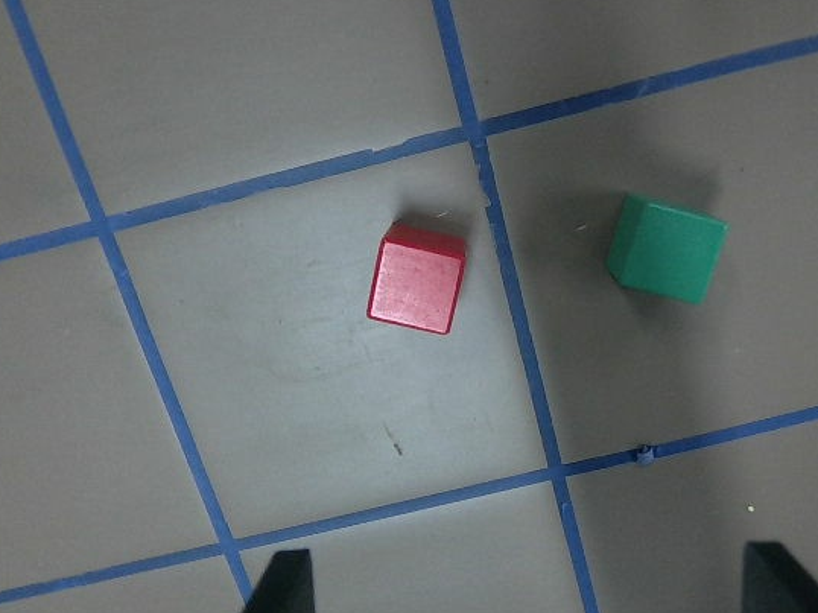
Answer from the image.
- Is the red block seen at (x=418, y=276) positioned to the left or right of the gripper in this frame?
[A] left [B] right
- A
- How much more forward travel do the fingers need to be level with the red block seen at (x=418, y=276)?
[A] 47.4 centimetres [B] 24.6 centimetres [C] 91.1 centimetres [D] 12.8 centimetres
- B
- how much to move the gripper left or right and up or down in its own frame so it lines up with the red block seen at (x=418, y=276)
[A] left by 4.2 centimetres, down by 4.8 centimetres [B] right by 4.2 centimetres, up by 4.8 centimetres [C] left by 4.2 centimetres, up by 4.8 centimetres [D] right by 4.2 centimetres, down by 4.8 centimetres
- C
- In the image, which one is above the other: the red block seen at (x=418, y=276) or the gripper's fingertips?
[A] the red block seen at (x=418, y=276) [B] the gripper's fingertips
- A
